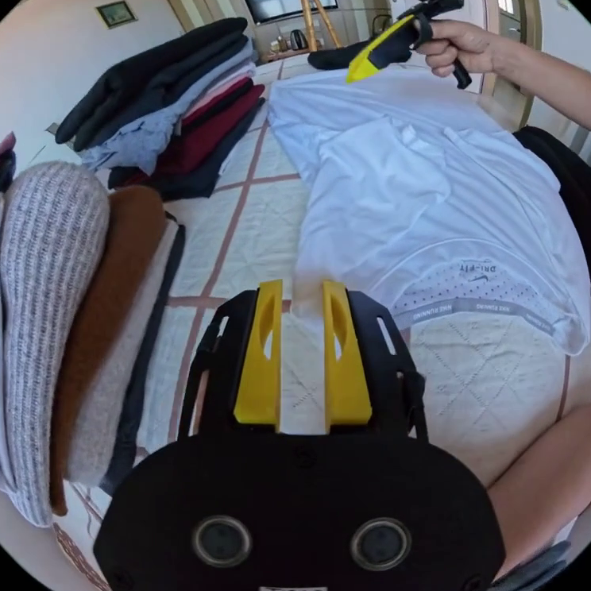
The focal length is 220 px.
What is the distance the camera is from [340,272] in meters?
0.19

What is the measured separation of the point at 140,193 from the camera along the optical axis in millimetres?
203

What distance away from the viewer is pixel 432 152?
0.23 metres

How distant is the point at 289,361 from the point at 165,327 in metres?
0.16

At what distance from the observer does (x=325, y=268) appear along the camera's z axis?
0.643 ft

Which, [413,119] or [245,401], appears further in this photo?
[413,119]

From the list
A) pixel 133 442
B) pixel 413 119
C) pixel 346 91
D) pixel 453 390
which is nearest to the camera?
pixel 453 390

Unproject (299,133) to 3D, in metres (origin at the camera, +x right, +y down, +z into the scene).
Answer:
(0.007, -0.274, 0.319)

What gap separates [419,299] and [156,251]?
28.1cm

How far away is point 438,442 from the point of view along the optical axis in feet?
0.42

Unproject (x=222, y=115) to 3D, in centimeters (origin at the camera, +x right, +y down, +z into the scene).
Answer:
(-12.8, -31.5, 30.2)

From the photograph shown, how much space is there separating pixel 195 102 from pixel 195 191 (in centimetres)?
13.9

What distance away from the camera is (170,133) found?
20.5cm

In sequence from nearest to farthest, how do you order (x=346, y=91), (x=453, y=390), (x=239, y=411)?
(x=239, y=411) → (x=453, y=390) → (x=346, y=91)

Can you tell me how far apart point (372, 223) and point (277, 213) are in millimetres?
113

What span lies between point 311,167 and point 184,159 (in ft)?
0.65

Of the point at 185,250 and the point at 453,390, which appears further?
the point at 185,250

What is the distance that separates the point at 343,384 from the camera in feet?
0.23

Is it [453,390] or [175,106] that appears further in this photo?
[175,106]

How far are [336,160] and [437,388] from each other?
28.3cm

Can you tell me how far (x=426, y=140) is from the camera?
242 millimetres

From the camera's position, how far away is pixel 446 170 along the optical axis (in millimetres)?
212

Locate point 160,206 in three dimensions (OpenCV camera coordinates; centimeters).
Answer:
(-16.3, -10.6, 22.6)
